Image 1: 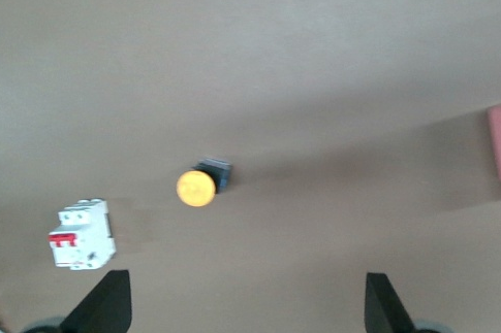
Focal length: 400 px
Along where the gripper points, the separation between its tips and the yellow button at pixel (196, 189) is 10.2 inches.
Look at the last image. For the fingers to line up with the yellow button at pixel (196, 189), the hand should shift 2.9 inches to the left.
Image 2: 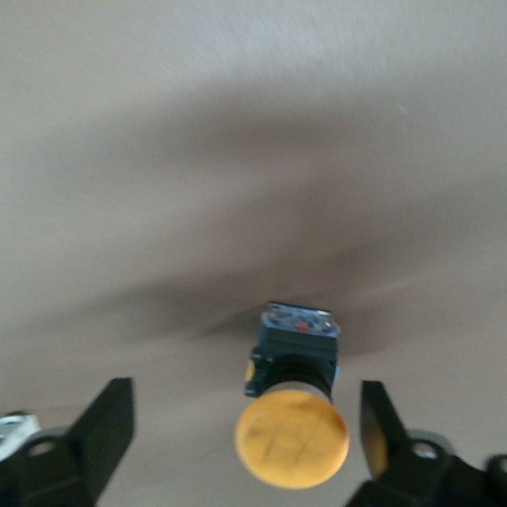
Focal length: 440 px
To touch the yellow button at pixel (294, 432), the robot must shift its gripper 0.6 inches to the right, 0.1 inches down and 0.7 inches back.
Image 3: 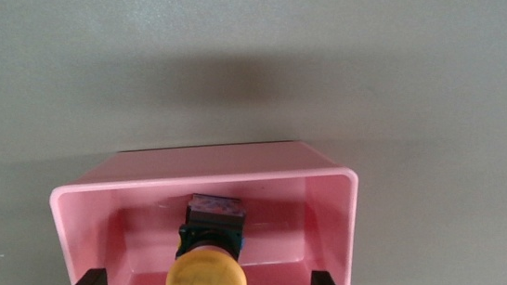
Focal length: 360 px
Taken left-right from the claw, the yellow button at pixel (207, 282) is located 0.1 inches to the left.
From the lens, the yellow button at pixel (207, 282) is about 6.6 inches away.
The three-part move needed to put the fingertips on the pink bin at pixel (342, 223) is 2.6 inches to the right, 0.8 inches up and 0.9 inches forward.
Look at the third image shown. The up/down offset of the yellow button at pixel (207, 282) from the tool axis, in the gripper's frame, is 0.1 inches down.
